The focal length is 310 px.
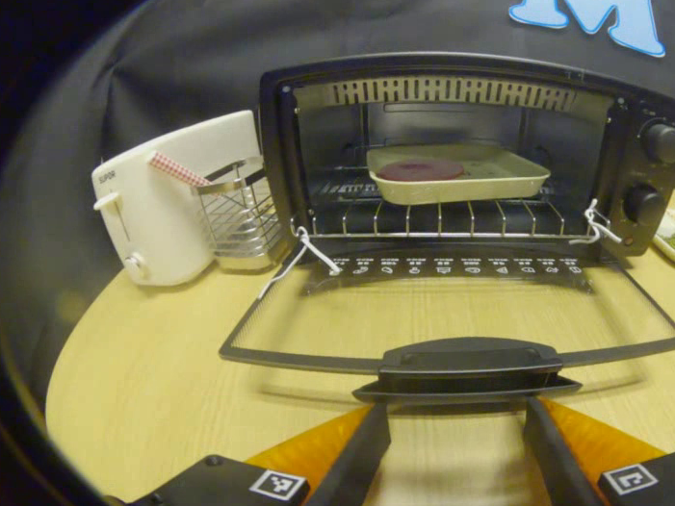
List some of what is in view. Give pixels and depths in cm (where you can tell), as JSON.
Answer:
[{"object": "white toaster", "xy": [154, 202]}, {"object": "wire basket", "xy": [241, 215]}, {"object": "black electric oven", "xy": [650, 178], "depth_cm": 14.3}, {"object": "cream tray", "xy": [496, 178]}]

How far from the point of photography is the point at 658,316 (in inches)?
5.50

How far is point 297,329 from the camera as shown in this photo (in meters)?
0.237

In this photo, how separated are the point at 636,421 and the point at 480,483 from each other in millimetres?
106

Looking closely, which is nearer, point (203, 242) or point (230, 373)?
point (230, 373)

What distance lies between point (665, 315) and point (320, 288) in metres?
0.303

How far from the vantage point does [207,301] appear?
0.299 metres

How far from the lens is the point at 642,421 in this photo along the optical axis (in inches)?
3.29

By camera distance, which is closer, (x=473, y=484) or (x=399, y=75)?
(x=473, y=484)

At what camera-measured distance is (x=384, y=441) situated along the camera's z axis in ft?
0.396

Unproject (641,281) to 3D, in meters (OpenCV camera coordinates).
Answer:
(0.274, 0.027, 0.179)

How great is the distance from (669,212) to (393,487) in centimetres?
51.7

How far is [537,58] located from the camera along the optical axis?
34.0cm

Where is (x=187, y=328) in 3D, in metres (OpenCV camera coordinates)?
(-0.152, 0.075, 0.266)

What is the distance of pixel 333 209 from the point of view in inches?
12.08

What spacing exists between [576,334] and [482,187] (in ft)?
0.499

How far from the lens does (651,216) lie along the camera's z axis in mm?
151

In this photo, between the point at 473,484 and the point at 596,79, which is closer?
the point at 473,484
